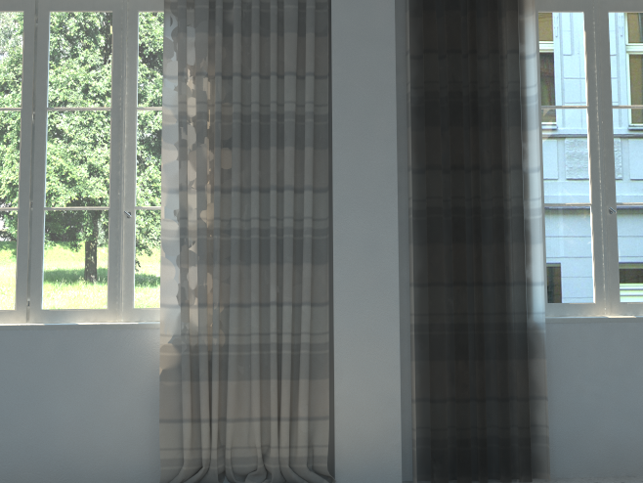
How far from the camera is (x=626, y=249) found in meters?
5.13

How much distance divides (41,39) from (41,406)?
86.0 inches

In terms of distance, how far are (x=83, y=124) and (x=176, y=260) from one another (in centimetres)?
104

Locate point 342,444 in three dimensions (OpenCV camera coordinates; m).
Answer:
(0.12, 1.13, 4.85)

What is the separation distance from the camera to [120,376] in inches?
199

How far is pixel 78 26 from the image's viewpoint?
17.7 feet

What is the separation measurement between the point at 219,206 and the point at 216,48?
942 mm

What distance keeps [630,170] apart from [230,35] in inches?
101

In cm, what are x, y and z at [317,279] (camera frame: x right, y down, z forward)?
(-2, 22, 502)

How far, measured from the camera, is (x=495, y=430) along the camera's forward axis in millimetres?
4916

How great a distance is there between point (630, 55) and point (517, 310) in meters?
1.78

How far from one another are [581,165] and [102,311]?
300 cm

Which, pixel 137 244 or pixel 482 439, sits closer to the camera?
pixel 482 439

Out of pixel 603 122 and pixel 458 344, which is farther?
pixel 603 122

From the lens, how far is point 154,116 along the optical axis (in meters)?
5.32

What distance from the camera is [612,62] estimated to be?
525 centimetres

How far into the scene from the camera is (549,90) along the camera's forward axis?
525 centimetres

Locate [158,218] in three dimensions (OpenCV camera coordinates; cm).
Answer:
(-96, -14, 525)

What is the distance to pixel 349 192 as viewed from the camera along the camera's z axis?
4997mm

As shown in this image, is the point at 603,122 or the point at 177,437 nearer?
the point at 177,437

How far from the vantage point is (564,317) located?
5001mm
